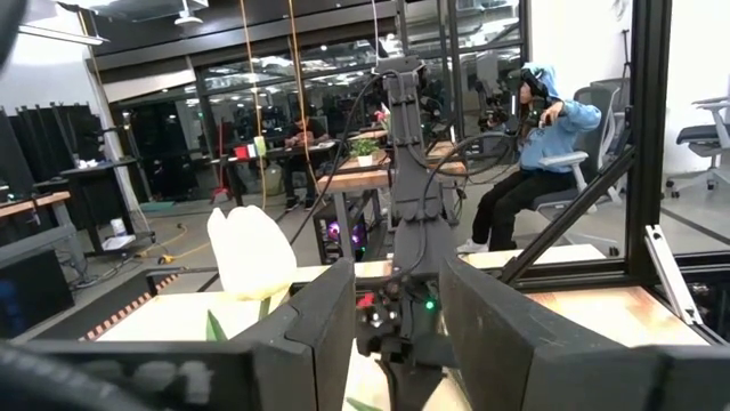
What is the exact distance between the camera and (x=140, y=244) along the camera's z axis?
387.0cm

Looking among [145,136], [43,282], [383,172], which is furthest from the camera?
[145,136]

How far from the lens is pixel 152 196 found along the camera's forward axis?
16.641 ft

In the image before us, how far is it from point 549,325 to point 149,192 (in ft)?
19.162

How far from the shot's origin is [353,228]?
2.489 m

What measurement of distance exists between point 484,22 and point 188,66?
3683 mm

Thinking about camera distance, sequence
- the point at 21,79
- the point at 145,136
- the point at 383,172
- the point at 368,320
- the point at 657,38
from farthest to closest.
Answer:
the point at 145,136 > the point at 21,79 > the point at 383,172 > the point at 657,38 > the point at 368,320

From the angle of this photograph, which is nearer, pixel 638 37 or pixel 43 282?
pixel 638 37

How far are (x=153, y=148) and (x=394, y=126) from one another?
5365 mm

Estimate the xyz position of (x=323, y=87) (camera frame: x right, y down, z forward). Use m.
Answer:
(-0.545, -1.507, 4.571)

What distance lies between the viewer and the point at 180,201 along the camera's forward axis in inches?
202.72

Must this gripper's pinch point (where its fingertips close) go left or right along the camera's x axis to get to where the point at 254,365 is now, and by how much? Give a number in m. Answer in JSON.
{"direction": "left", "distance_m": 0.021}

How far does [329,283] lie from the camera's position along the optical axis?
8.4cm

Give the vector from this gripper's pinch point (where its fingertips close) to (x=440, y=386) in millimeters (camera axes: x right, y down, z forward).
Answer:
(84, 209, 362)

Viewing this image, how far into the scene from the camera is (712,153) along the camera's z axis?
3027mm

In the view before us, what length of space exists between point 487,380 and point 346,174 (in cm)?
196.0

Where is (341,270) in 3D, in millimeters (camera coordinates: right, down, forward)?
(-7, 16, 95)

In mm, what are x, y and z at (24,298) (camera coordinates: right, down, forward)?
(-2421, 631, 2581)

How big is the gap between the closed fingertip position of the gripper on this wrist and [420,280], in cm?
28.1

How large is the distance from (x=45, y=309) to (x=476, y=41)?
16.128 ft

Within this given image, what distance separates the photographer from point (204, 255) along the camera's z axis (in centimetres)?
350.3

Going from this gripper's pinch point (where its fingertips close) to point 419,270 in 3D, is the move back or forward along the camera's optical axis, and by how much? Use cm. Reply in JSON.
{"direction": "forward", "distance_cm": 26.5}

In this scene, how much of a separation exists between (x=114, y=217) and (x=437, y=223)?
432.2 centimetres

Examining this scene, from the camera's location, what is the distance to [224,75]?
4.644 metres

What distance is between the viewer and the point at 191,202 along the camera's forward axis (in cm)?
520.3

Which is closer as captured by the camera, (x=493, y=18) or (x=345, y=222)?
(x=345, y=222)

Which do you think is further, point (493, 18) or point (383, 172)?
point (493, 18)
